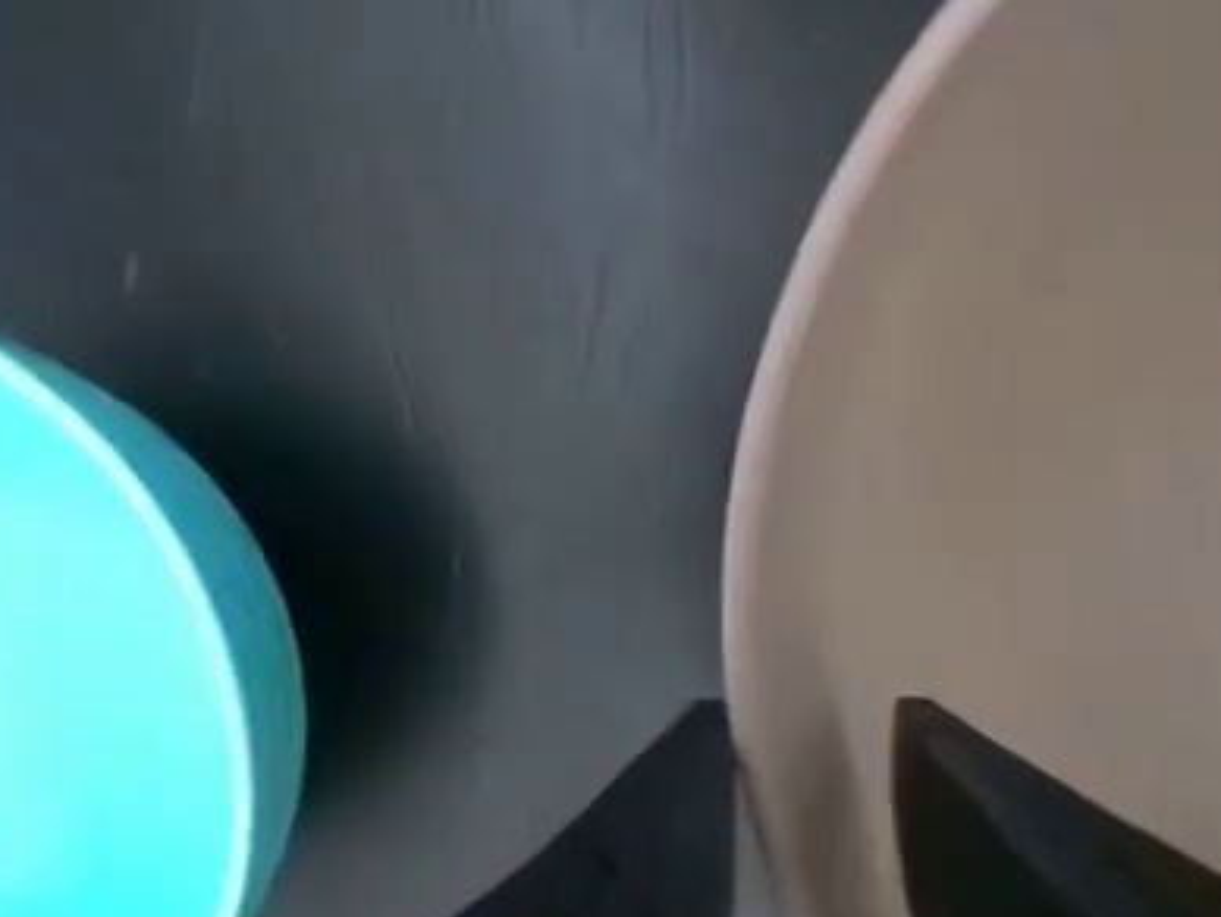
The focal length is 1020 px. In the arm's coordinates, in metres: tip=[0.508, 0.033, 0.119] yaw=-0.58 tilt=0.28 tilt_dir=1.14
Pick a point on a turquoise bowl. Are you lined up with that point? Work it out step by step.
Turquoise bowl: pixel (7, 689)
Spot straight below the gripper: (793, 625)
Error right in the picture ≈ -0.169 m
Error up in the picture ≈ -0.013 m
Picture right, in the arm's axes = (cos(yaw), sin(yaw)) = (cos(-0.58), sin(-0.58)) = (0.836, -0.548)
Picture up, in the arm's axes = (-sin(yaw), cos(yaw)) = (0.548, 0.836)
Move = error right × picture right + error up × picture up = -0.169 × (0.836, -0.548) + (-0.013) × (0.548, 0.836) = (-0.148, 0.082) m
Target = tip + move = (0.508, 0.033) + (-0.148, 0.082) = (0.360, 0.115) m
Distance to move = √((-0.148)² + 0.082²) = 0.169 m
Lined up (within 0.02 m)? 0.169 ≥ 0.02, so no
